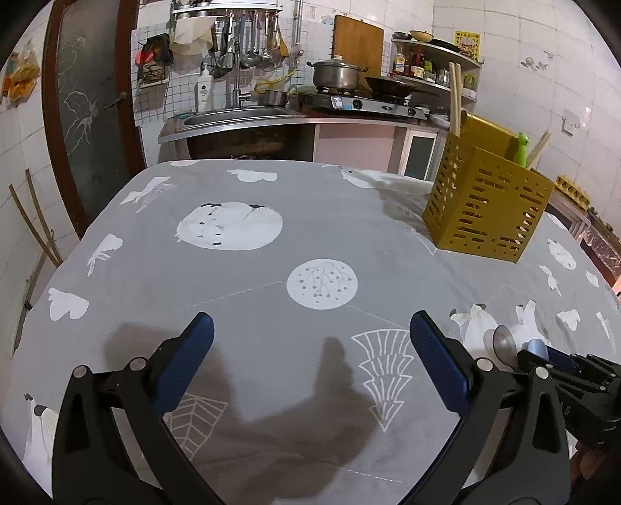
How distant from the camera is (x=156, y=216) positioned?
0.25 metres

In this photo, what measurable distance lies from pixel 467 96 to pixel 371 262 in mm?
1970

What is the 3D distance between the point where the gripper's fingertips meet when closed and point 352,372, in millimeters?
58

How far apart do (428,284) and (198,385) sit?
8.42 inches

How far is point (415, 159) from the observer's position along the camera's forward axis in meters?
1.32

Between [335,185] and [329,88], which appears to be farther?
[329,88]

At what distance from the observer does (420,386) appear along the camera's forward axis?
135 mm

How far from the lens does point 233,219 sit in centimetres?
26.3

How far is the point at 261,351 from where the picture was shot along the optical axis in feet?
0.49

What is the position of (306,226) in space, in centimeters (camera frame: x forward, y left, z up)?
(26.5, 0.5, 2.3)

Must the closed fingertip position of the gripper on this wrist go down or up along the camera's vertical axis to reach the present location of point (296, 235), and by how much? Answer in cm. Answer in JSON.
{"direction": "up", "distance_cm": 4.8}

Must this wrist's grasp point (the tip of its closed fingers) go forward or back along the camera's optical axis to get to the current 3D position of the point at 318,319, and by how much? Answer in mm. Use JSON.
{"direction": "forward", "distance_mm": 46}

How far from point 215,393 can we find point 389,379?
0.12 metres

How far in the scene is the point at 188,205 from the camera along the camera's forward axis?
27.5cm

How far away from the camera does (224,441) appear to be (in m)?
0.10

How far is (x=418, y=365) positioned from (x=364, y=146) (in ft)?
3.85

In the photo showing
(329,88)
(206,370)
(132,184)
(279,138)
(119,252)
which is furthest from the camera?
(329,88)

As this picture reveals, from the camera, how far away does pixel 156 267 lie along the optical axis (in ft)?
0.64

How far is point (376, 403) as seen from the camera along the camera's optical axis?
0.416ft

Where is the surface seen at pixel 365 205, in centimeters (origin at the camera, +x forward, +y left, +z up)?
(31.2, -7.4, 5.6)

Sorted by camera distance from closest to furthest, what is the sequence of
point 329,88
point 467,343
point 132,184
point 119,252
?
point 467,343 → point 119,252 → point 132,184 → point 329,88

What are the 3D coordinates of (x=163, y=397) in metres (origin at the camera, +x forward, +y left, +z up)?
(0.057, 0.049, -0.050)

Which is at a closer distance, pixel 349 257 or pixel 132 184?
pixel 349 257

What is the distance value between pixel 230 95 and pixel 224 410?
4.638 ft

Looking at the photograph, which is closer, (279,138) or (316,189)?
(316,189)

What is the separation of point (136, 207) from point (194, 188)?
90 millimetres

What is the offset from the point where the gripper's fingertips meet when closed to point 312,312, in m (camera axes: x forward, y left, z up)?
(0.050, -0.002, -0.015)
